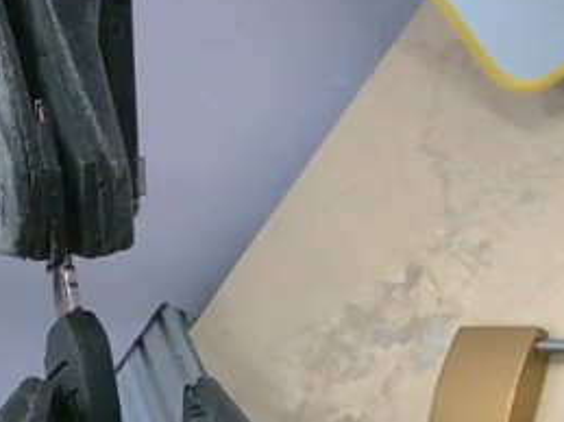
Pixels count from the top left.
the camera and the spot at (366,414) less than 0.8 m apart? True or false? true
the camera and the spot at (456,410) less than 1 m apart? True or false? true
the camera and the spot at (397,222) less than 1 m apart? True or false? true
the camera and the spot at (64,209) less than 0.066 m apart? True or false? false
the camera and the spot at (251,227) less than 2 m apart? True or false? true
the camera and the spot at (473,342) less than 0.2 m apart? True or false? false
